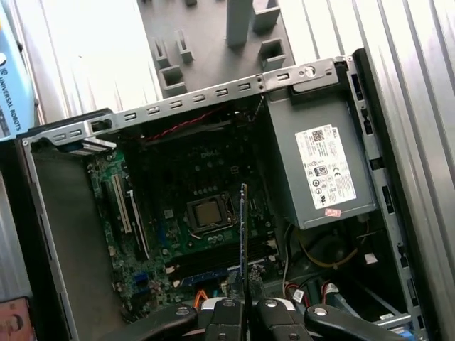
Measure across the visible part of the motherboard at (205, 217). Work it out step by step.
Actual size ≈ 24.3 cm
Opposite edges: (106, 239), (267, 204)
Size in pixels = √((267 - 106)² + (239 - 204)²) = 165 px
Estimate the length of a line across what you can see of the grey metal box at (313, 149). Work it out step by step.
Actual size ≈ 11.9 cm
Opposite edges: (303, 103), (330, 221)
Size in pixels = √((330 - 303)² + (221 - 103)²) = 121 px
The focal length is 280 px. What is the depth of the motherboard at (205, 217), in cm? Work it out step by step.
Depth = focal length × actual size / size in pixels = 280 × 24.3 / 165 = 41.2 cm
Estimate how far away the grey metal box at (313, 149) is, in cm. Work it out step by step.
Depth = focal length × actual size / size in pixels = 280 × 11.9 / 121 = 27.5 cm
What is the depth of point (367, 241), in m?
0.28
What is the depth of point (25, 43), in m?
0.43
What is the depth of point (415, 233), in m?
0.26
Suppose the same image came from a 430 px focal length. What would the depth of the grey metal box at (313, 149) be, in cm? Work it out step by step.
Depth = focal length × actual size / size in pixels = 430 × 11.9 / 121 = 42.3 cm
